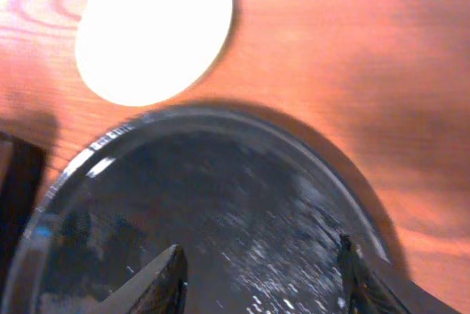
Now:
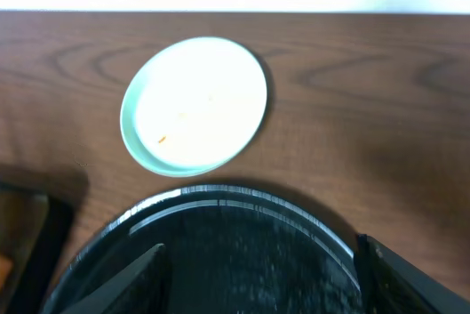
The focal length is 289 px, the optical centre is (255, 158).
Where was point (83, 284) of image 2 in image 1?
[55, 223]
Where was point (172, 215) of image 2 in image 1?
[139, 147]
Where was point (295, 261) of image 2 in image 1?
[265, 181]
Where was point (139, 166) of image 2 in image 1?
[104, 102]
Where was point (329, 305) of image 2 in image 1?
[303, 224]
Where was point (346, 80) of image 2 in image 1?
out of view
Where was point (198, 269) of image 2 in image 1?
[165, 199]
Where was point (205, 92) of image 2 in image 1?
[169, 16]
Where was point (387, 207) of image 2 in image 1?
[371, 115]
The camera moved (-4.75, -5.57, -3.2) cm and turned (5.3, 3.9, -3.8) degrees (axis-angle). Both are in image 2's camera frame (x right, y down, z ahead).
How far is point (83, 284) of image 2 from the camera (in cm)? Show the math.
Same point in image 1: (55, 223)
Lens distortion: small
Without the rotation = (55, 223) rotated by (-5.3, -3.9, 3.8) degrees = (14, 241)
Shift in x = 14 - 83 = -69 px
Pixels from centre = 14 - 255 = -241 px
Depth = (focal length * move right - pixels from centre * move ahead) / shift = (289 * (-4.75) - (-241) * (-3.2)) / (-69) = (-1372.75 - 771.2) / (-69) = -2143.95 / (-69) = 31.1 cm
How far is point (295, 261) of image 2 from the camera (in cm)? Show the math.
Same point in image 1: (265, 181)
Lens distortion: small
Without the rotation = (265, 181) rotated by (-5.3, -3.9, 3.8) degrees = (243, 208)
Shift in y = 208 - 261 = -53 px
Pixels from centre = 208 - 158 = 50 px
Depth = (focal length * move down - pixels from centre * move ahead) / shift = (289 * (-5.57) - 50 * (-3.2)) / (-53) = (-1609.73 - (-160)) / (-53) = -1449.73 / (-53) = 27.4 cm
